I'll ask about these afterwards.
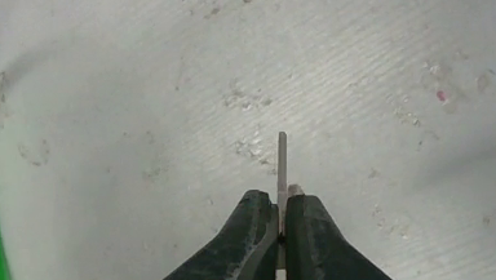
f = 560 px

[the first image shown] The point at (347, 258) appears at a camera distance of 9.6 centimeters.
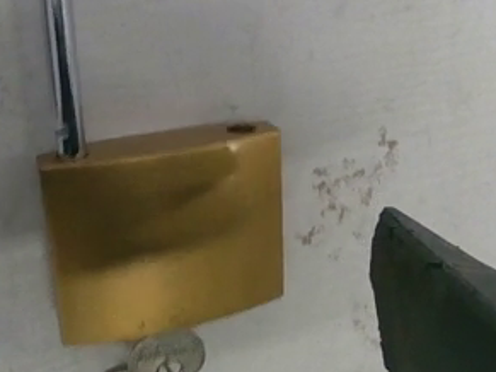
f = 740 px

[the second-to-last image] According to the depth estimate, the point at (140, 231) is 35.1 centimeters from the camera.
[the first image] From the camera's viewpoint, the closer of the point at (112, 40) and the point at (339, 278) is the point at (339, 278).
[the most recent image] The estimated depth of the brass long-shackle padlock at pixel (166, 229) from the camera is 16.8 centimeters.
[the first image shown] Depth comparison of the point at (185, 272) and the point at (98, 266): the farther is the point at (98, 266).
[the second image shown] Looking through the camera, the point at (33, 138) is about 16.5 centimeters away.
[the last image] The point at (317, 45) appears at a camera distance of 18.5 centimeters.
